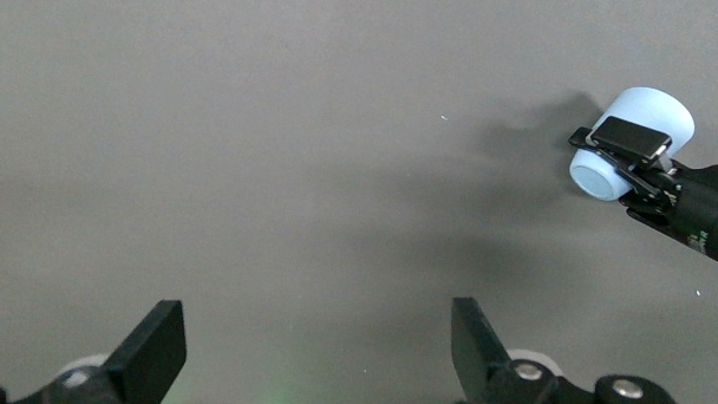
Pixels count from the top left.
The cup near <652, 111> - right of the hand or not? Yes.
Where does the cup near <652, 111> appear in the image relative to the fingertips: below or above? The cup near <652, 111> appears above the fingertips in the image.
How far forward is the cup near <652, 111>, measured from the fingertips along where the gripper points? The forward distance from the fingertips along the approach axis to the cup near <652, 111> is 28.1 cm.
